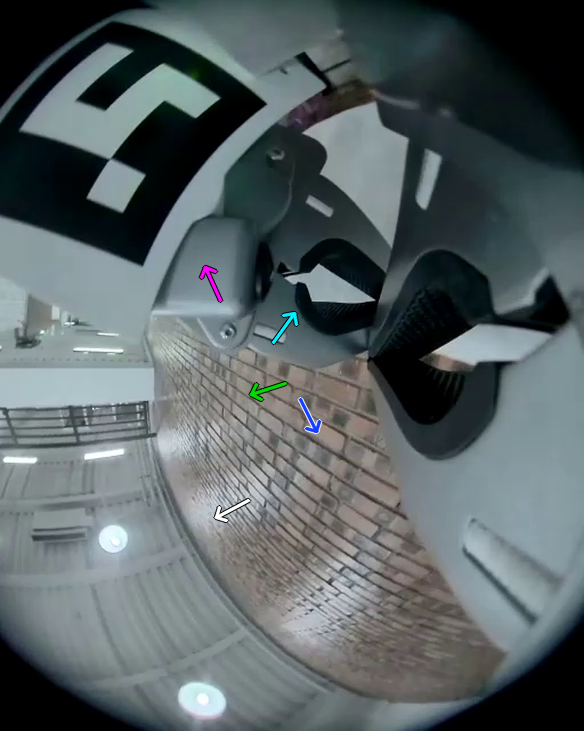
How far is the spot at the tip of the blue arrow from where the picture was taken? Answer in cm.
41.8 cm

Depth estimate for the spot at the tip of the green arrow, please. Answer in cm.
59.9 cm

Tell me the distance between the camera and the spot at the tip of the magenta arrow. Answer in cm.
5.4 cm

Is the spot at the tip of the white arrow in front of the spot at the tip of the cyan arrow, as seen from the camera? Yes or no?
No

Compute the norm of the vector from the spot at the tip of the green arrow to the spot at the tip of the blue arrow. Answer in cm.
28.0 cm

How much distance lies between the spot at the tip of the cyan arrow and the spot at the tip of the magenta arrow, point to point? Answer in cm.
5.3 cm

